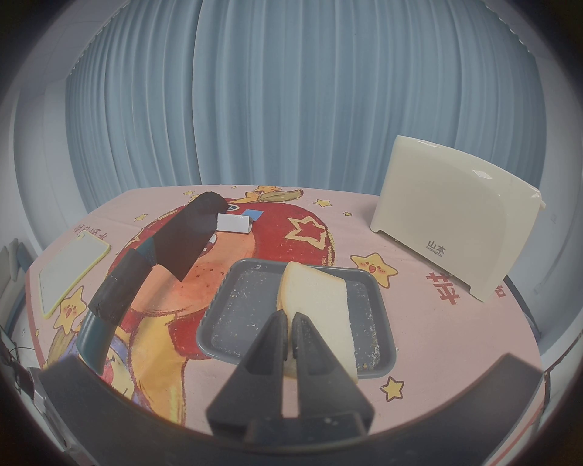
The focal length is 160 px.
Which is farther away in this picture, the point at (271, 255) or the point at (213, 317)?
point at (271, 255)

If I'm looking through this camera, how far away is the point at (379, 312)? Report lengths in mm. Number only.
123

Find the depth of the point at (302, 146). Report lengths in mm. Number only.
789

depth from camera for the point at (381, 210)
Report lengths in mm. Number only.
228

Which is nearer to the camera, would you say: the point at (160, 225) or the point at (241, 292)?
point at (241, 292)

